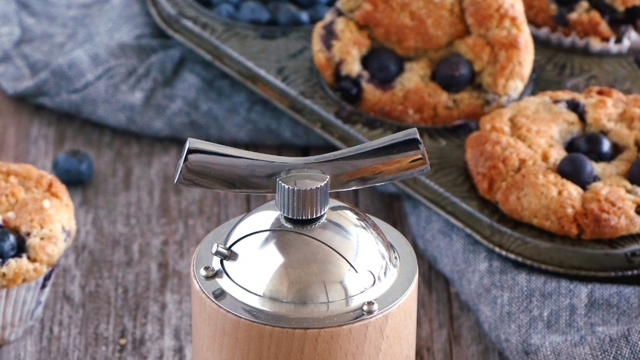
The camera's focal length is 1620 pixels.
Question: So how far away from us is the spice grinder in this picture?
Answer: 435 mm.

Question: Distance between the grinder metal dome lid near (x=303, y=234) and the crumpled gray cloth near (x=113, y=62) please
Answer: 219 mm.

